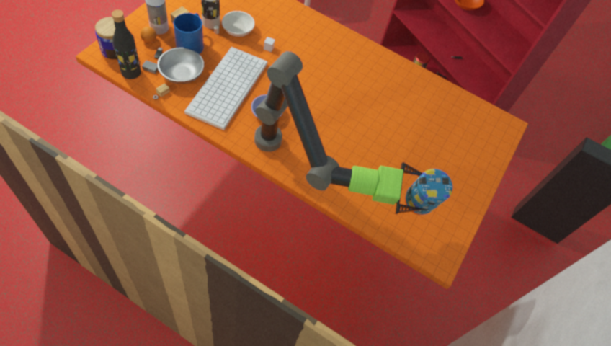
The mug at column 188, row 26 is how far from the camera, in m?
1.65 m

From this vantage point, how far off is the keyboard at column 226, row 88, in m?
1.58 m

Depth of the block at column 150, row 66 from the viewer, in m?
1.59 m

